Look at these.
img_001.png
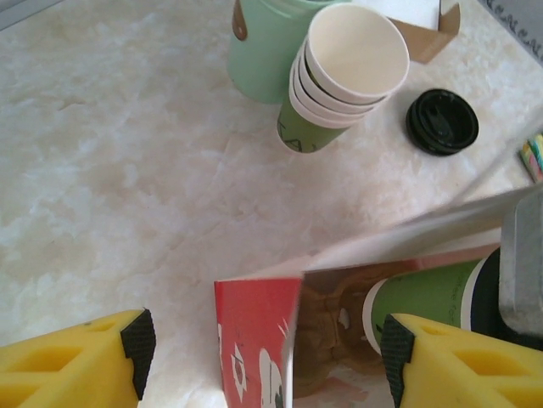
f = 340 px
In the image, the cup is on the right.
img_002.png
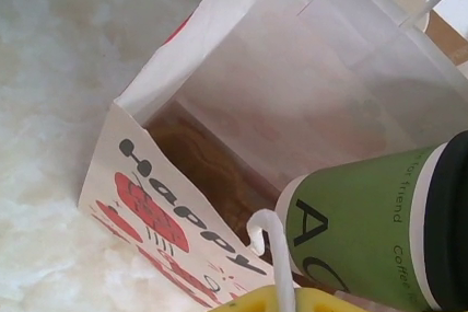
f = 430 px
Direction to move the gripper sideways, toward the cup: right.
